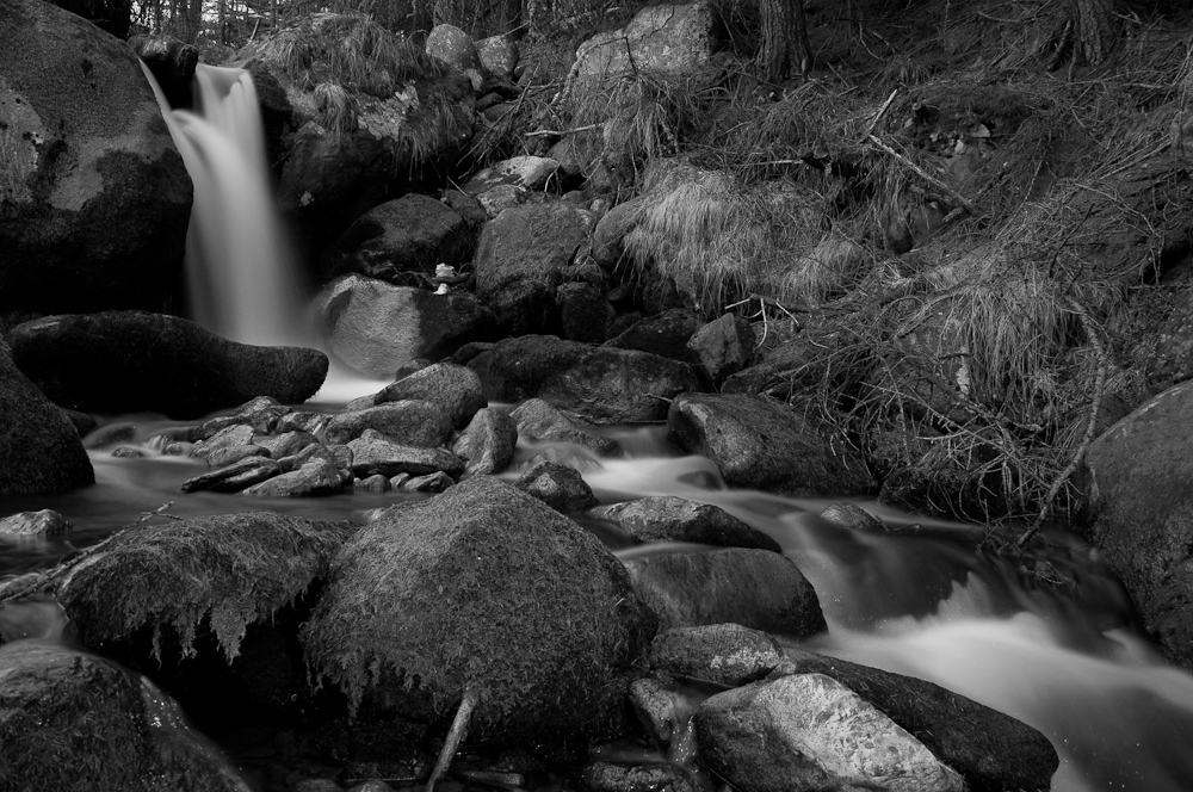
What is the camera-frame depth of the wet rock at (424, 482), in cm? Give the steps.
Edges: (401, 490), (453, 479)
Actual size across the view ≈ 30.3 cm
Size in the image = √((453 - 401)² + (490 - 479)²) = 53 px
Focal length ≈ 930 px
Depth = focal length · actual size / size in the image = 930 · 30.3 / 53 = 531.7 cm
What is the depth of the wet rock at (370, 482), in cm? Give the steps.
Edges: (353, 484), (390, 484)
Actual size across the view ≈ 21.5 cm
Size in the image = 390 - 353 = 37 px
Depth = focal length · actual size / size in the image = 930 · 21.5 / 37 = 540.4 cm
